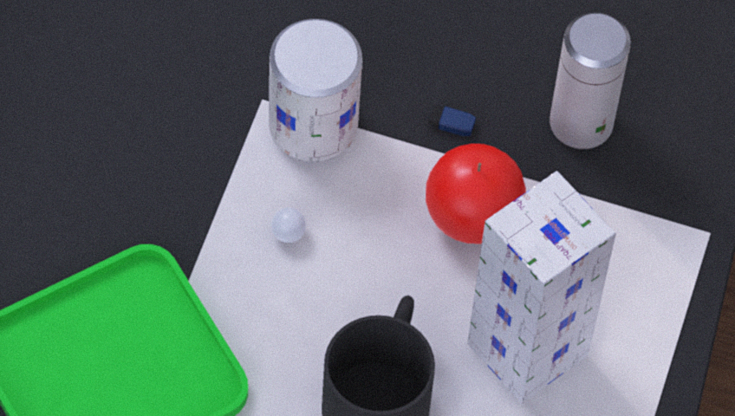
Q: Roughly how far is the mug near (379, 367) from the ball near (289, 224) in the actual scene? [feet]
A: 0.5 feet
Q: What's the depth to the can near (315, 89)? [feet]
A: 7.7 feet
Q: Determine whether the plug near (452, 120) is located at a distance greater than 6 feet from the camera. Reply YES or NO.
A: YES
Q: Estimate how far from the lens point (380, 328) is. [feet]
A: 7.5 feet
